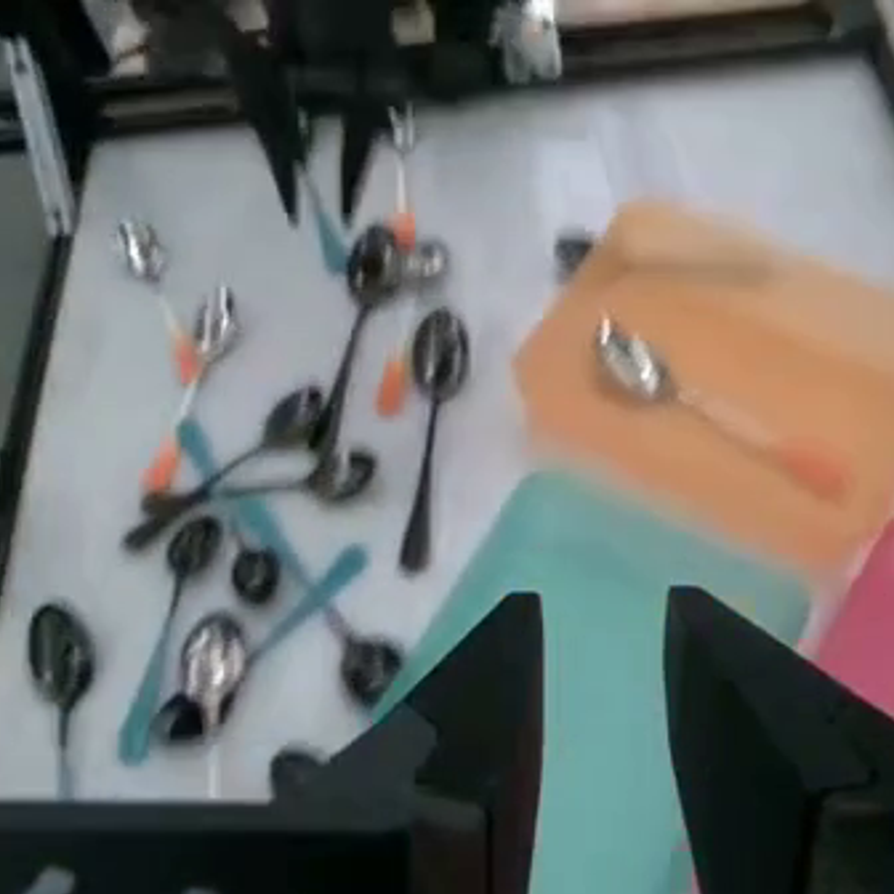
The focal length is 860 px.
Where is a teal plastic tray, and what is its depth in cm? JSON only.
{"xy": [581, 546], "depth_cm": 58.0}
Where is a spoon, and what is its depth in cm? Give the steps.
Position in the image: (634, 368)
Opposite edges: (596, 342), (838, 496)
Size in pixels = √((838 − 596)² + (496 − 342)²) = 287 px
True size ≈ 20.4 cm
Depth = focal length × true size ÷ size in pixels = 860 × 20.4 ÷ 287 = 61.1 cm
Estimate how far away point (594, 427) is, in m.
0.62
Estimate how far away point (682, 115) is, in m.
0.78
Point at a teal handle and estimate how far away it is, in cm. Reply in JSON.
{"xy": [349, 562], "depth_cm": 58.4}
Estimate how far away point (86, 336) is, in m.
0.69
